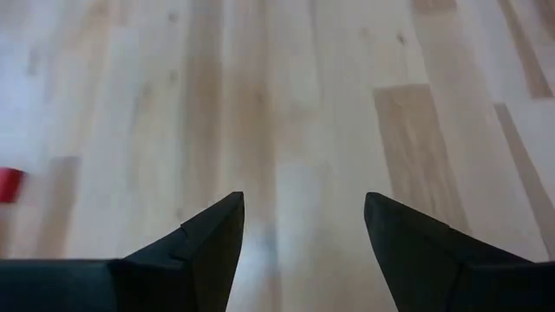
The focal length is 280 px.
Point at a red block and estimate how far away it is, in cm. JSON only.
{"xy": [10, 174], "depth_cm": 24.6}
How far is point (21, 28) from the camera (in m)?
0.319
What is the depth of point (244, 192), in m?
0.222
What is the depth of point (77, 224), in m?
0.232
